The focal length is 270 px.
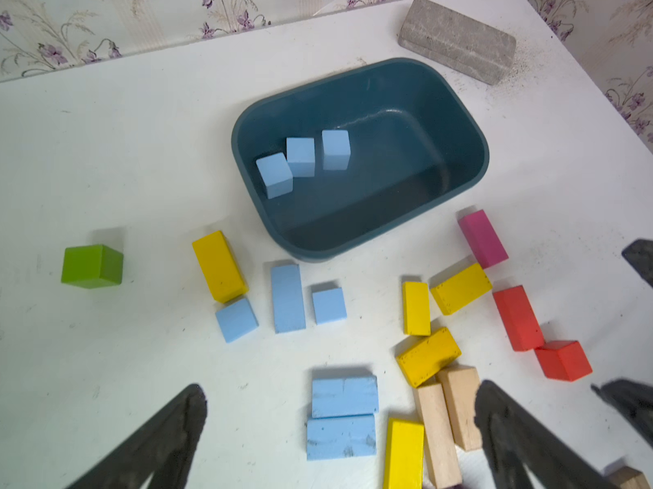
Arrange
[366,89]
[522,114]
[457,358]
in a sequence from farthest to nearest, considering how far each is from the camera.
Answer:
[522,114], [366,89], [457,358]

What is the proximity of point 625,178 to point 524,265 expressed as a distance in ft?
0.736

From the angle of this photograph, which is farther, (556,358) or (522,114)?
(522,114)

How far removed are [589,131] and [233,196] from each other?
50.9 cm

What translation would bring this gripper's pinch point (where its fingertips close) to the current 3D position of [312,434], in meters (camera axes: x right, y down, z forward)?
(-0.017, 0.103, 0.143)

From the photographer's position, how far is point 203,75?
0.357m

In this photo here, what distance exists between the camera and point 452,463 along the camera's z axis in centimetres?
23.8

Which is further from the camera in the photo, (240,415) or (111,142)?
(111,142)

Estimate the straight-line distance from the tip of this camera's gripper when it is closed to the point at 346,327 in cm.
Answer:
18.6

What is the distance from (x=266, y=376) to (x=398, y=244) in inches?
7.32

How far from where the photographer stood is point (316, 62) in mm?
379

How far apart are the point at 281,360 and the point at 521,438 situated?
0.225 meters

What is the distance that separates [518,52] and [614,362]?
43.4 centimetres

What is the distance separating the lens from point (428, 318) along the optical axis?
0.901ft

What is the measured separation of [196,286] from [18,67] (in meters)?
0.334

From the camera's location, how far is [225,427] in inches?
9.76

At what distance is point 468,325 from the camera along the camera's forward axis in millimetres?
288

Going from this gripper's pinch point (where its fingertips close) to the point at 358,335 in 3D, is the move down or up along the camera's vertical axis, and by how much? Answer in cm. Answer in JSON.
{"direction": "down", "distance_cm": 3.7}

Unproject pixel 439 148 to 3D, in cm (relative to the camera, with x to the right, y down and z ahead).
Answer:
(14.3, -11.4, 33.8)

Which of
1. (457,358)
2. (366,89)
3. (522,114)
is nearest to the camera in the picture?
(457,358)

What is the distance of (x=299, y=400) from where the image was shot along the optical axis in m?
0.258

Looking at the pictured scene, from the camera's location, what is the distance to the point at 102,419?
24.4 centimetres

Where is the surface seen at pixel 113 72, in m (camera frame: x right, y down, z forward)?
(-0.257, -0.196, 0.347)

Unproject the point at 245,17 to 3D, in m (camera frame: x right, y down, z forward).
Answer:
(-0.115, -0.306, 0.397)

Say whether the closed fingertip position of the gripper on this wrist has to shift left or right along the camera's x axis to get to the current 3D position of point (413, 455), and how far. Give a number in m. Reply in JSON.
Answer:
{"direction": "right", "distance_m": 0.071}

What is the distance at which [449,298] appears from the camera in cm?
28.0

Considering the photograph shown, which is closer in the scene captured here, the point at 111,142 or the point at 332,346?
the point at 332,346
